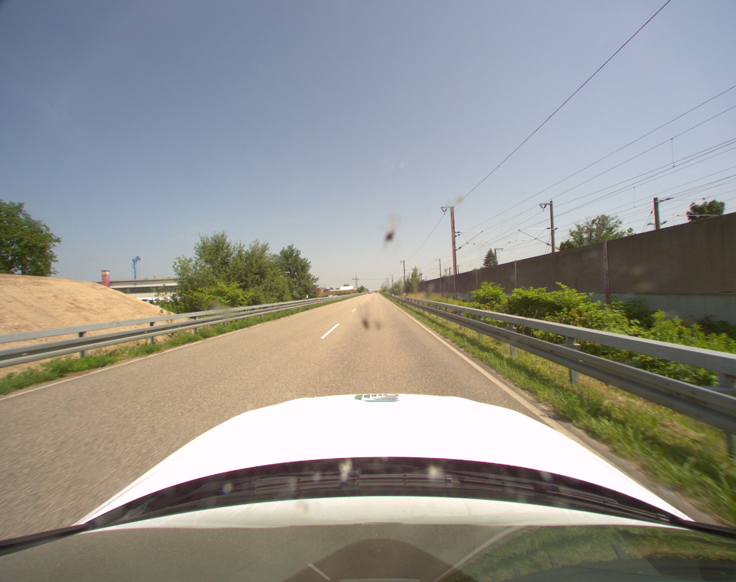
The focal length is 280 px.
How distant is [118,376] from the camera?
529 centimetres

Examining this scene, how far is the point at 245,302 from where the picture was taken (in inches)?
745

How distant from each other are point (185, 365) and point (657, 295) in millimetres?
14632

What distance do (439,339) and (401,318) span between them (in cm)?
647

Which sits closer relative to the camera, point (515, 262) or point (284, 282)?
point (515, 262)

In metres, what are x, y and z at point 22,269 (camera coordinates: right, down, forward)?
(-44.26, -2.45, 34.76)

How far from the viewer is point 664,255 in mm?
9387

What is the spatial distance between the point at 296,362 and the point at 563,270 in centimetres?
1461

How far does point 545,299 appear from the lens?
354 inches

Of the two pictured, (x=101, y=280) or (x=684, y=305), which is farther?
(x=101, y=280)

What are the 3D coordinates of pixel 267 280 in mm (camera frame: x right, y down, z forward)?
(-9024, -760, 23563)

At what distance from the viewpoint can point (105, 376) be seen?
5.37 metres

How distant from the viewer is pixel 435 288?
46.0 m

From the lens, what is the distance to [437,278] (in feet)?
144

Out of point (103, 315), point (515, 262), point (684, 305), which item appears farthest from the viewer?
point (515, 262)

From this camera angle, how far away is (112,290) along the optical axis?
12.8 m

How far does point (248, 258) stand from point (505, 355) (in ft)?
69.2

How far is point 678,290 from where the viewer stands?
9000 millimetres

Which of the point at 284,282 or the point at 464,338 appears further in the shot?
the point at 284,282

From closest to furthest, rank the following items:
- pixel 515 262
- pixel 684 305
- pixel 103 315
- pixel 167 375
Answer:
pixel 167 375 → pixel 684 305 → pixel 103 315 → pixel 515 262

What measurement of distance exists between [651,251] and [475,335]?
7.41 meters

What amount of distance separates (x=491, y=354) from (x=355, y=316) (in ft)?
38.6

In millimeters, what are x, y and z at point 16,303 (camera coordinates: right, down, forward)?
(-11041, 422, 8516)
